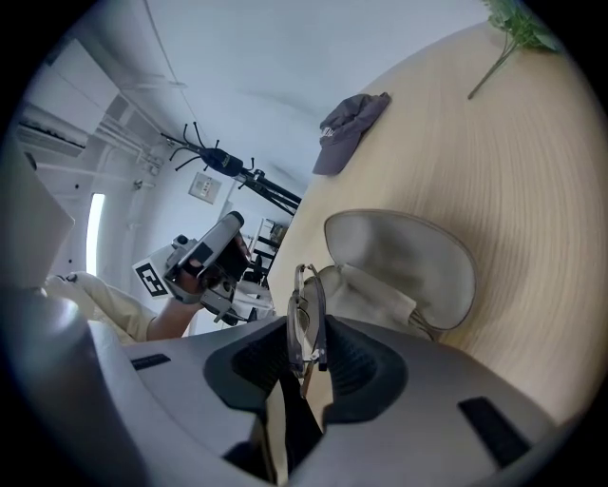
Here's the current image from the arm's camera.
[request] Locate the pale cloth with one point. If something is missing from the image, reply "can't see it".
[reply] <371, 295>
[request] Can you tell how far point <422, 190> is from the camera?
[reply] 14cm
